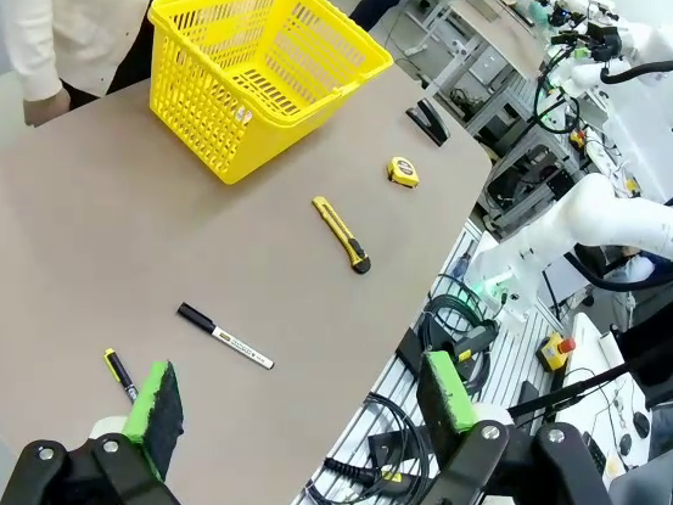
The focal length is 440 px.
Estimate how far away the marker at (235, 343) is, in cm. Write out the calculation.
Actual span ≈ 13.6 cm
Edge pixels: (179, 307), (271, 366)
Span in pixels = √((271 - 179)² + (366 - 307)²) = 109 px
Depth = focal length × actual span / span in pixels = 440 × 13.6 / 109 = 54.9 cm
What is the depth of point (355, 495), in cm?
61.6
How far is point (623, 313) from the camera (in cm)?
296.5
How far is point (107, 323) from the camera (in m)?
0.474
